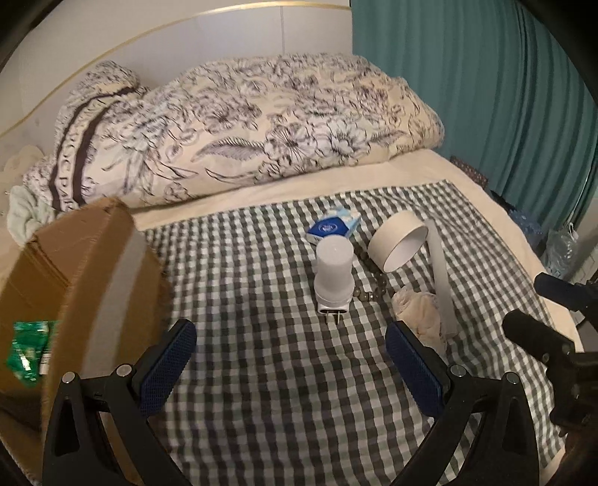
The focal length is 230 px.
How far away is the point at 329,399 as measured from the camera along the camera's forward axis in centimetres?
18.5

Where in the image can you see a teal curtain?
(486,93)

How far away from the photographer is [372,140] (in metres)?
0.442

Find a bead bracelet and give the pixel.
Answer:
(374, 284)

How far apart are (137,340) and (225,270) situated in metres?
0.156

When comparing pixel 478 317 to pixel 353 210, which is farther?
pixel 353 210

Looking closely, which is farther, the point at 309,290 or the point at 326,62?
the point at 326,62

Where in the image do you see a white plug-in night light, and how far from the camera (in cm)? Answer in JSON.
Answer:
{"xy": [333, 275], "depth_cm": 19.9}

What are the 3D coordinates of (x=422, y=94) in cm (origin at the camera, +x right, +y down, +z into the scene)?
(79.7, -96.9, 95.1)

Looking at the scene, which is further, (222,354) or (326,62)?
(326,62)

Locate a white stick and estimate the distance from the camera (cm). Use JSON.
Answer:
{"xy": [443, 276], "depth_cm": 25.8}

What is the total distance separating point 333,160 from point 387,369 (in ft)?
1.312

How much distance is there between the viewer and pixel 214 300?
272 millimetres

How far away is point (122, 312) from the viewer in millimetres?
159

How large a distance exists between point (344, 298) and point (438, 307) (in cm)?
12.5

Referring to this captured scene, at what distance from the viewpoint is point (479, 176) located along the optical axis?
1.265 m

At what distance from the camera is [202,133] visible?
0.361 metres

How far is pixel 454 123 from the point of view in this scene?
3.597 feet

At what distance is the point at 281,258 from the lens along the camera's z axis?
1.023 feet

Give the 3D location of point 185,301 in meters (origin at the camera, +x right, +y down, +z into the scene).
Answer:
(-0.133, 0.058, 0.271)

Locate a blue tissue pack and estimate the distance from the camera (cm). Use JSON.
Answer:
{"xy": [332, 226], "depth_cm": 31.2}

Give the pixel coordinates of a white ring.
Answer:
(398, 240)

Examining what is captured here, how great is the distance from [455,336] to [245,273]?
277 millimetres
